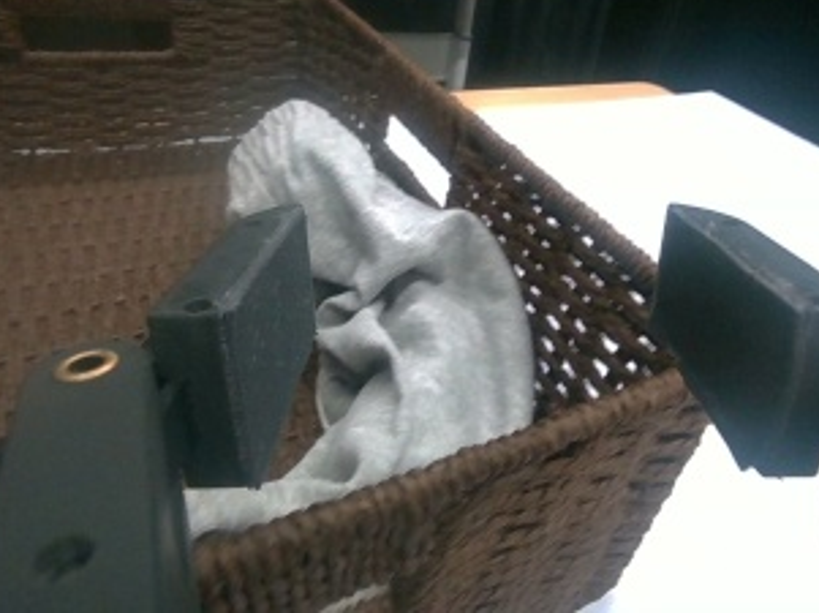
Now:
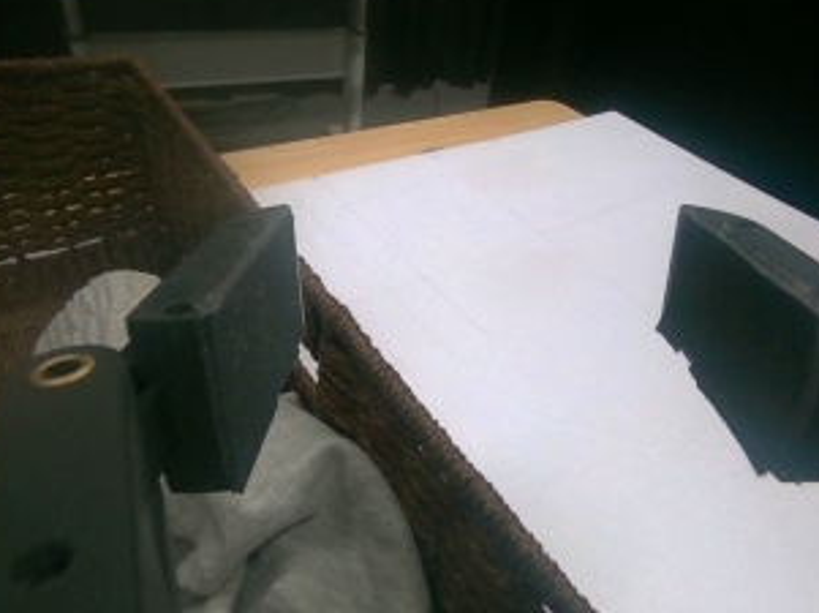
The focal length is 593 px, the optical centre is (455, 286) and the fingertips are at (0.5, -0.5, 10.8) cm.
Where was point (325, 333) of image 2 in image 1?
[461, 138]
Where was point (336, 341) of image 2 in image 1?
[472, 143]
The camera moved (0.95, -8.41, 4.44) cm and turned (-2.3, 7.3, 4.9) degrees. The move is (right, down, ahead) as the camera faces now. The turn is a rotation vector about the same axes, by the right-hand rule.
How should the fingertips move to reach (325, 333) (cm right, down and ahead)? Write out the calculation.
In image 1: (461, 138)
Lens distortion: small
Corrected for the turn = (461, 138) rotated by (2.3, -7.3, -4.9) degrees = (371, 114)
Parallax in y = 114 - 333 = -219 px
Pixels from centre = 114 - 286 = -172 px
Depth = (focal length * move down - pixels from centre * move ahead) / parallax = (593 * (-8.41) - (-172) * 4.44) / (-219) = (-4987.13 - (-763.68)) / (-219) = -4223.45 / (-219) = 19.3 cm
Right of the camera = (x - centre x) * depth / focal length = (325 - 455) * 19.3 / 593 = -4.2 cm
Down from the camera = (y - centre y) * depth / focal length = (333 - 286) * 19.3 / 593 = 1.5 cm
From the fingertips = (right, down, depth) - fingertips = (-4.2, 1.5, 19.3) - (0.5, -0.5, 10.8) = (-4.7, 2.0, 8.5) cm
Would the fingertips close on that exact spot? no
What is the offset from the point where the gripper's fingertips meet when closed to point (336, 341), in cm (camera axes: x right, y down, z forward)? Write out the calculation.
In image 1: (472, 143)
Lens distortion: small
Corrected for the turn = (472, 143) rotated by (2.3, -7.3, -4.9) degrees = (383, 119)
Parallax in y = 119 - 341 = -222 px
Pixels from centre = 119 - 286 = -167 px
Depth = (focal length * move down - pixels from centre * move ahead) / parallax = (593 * (-8.41) - (-167) * 4.44) / (-222) = (-4987.13 - (-741.48)) / (-222) = -4245.65 / (-222) = 19.1 cm
Right of the camera = (x - centre x) * depth / focal length = (336 - 455) * 19.1 / 593 = -3.8 cm
Down from the camera = (y - centre y) * depth / focal length = (341 - 286) * 19.1 / 593 = 1.8 cm
From the fingertips = (right, down, depth) - fingertips = (-3.8, 1.8, 19.1) - (0.5, -0.5, 10.8) = (-4.3, 2.3, 8.3) cm
Would the fingertips close on that exact spot? no
